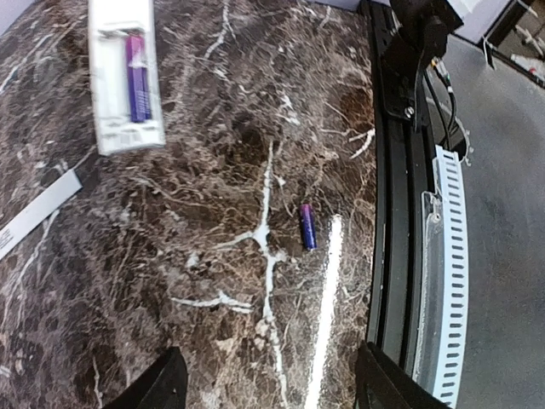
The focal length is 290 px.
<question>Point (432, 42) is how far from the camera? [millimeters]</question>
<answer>260 mm</answer>
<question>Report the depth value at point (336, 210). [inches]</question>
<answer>11.1 in</answer>
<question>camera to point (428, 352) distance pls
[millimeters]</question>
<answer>237 mm</answer>
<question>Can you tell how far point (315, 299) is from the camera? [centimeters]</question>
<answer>25.1 cm</answer>
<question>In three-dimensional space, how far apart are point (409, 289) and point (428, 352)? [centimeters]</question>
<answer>7.1 cm</answer>
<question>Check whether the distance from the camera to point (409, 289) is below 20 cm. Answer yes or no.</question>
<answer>no</answer>
